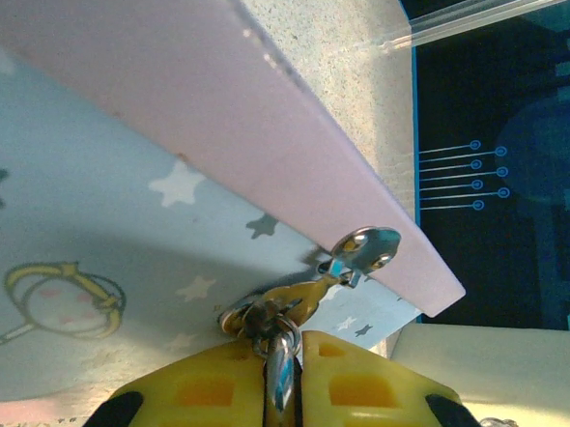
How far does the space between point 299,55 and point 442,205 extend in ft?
1.525

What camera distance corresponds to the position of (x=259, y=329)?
0.252 feet

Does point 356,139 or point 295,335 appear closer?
point 295,335

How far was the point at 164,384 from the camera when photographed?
0.215ft

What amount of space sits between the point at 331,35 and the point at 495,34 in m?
0.473

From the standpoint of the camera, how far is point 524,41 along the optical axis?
0.669 m

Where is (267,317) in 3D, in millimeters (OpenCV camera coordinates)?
(-4, 21, 76)

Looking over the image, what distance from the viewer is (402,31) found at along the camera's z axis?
0.656 metres

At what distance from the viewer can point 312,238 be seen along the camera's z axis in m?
0.063

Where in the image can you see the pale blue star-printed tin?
(83, 235)

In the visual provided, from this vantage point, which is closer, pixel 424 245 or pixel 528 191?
pixel 424 245

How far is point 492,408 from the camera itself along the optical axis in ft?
1.341

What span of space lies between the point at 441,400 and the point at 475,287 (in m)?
0.647

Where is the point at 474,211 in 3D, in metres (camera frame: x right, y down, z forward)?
(0.329, -0.004, 0.656)

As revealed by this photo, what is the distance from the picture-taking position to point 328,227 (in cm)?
6.3

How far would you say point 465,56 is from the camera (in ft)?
2.363

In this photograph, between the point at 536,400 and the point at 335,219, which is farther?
the point at 536,400
